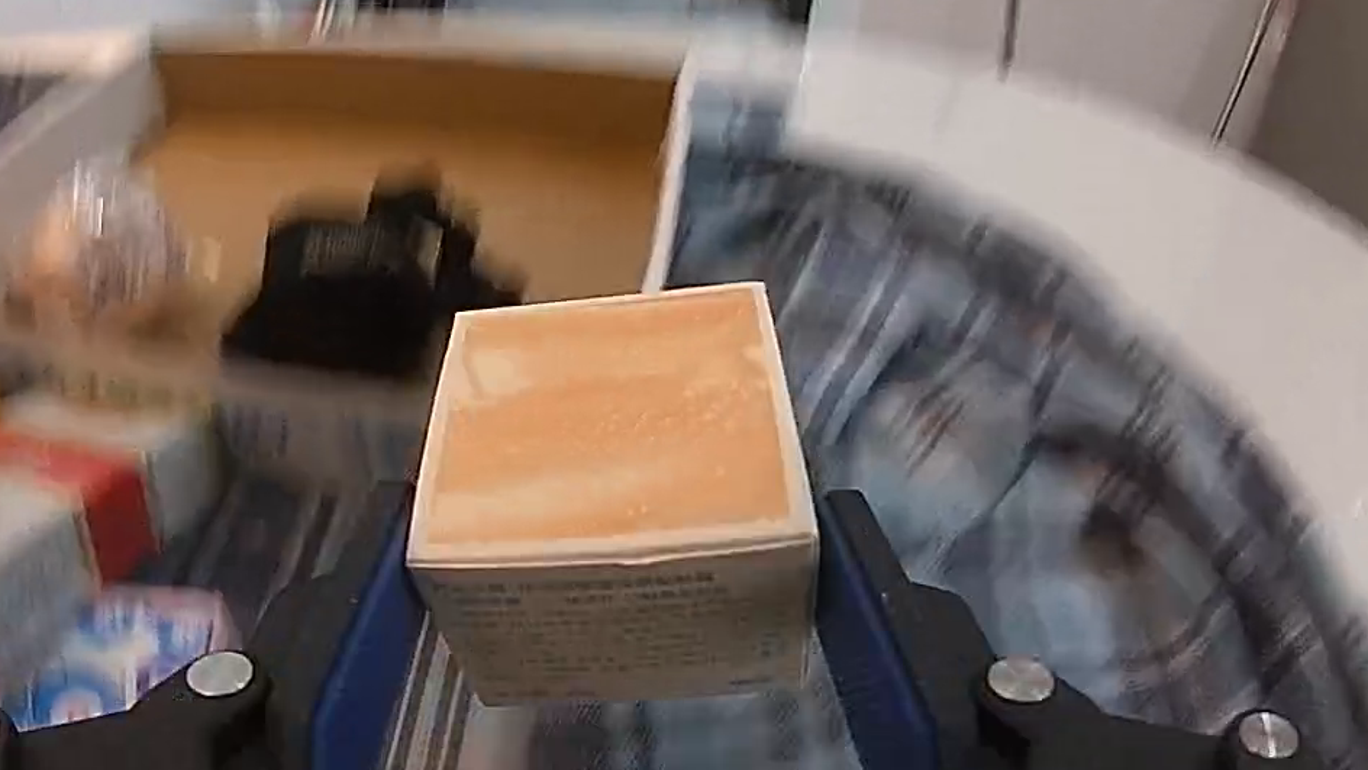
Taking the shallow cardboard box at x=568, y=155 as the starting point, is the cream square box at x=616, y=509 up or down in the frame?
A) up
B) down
B) down
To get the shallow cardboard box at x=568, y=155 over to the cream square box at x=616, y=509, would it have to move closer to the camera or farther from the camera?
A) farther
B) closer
B) closer
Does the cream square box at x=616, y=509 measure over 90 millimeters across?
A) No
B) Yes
A) No
